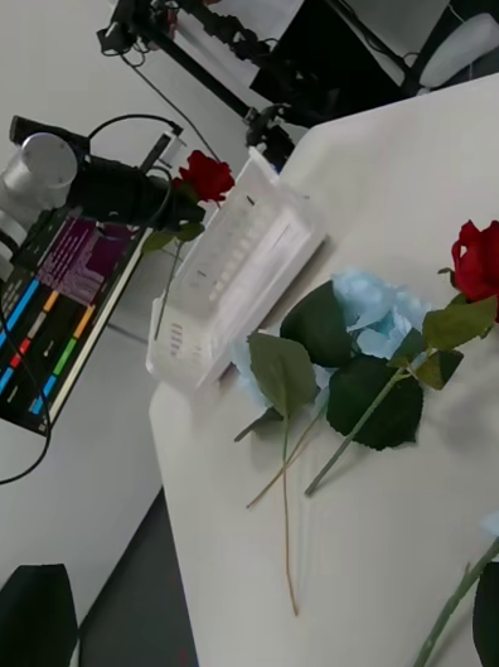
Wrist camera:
Input: Compute the depth of the held red flower at <207, 177> in camera coordinates. (in centimeters)
Output: 75
Input: camera to point <148, 450> distance pls
(in centimeters)
Output: 265
Input: Tell me if point <135, 395> is nearer to the camera than 300 centimeters.
Output: Yep
